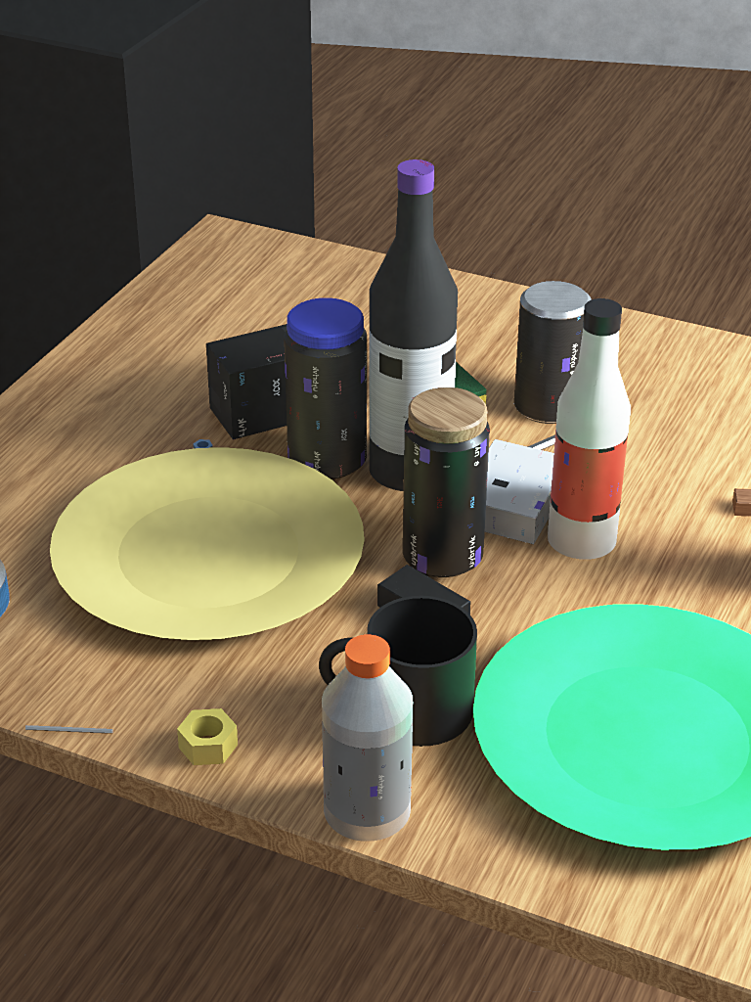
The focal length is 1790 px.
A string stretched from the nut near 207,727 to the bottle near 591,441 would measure 1.3 feet.
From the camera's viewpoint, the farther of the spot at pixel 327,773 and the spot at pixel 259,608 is the spot at pixel 259,608.
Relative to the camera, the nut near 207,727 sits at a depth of 4.4 feet.
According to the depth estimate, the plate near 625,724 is 4.5 feet from the camera.
